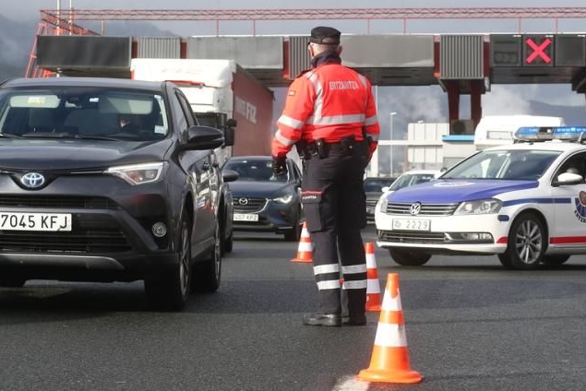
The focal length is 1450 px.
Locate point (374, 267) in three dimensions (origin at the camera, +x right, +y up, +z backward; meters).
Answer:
(0.60, -0.53, -10.63)

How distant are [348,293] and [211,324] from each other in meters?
0.91

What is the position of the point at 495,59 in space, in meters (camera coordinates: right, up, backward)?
(7.05, 4.74, -50.36)

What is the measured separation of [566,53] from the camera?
49892 millimetres

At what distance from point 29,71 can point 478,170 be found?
27.7 meters

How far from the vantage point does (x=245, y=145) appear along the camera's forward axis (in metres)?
31.4

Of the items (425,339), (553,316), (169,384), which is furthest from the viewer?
(553,316)

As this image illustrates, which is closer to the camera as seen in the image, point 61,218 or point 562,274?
point 61,218

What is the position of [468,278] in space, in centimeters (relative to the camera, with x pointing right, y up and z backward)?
(176, -83, -1451)

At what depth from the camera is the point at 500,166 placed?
1744cm

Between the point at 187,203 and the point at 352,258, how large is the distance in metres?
1.59

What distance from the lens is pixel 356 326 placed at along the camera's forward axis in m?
9.39

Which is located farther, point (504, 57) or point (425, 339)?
point (504, 57)

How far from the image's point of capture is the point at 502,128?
32.9m

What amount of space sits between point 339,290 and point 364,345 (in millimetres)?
1101

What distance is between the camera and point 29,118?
423 inches

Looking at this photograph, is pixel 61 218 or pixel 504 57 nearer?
pixel 61 218

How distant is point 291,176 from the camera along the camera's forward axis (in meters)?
25.3

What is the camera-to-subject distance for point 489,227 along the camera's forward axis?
626 inches

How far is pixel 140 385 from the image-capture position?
6590mm

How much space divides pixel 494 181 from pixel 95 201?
816 centimetres

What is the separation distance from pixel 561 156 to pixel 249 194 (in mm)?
8255

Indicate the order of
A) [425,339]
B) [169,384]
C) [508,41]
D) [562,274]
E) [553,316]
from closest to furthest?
[169,384], [425,339], [553,316], [562,274], [508,41]
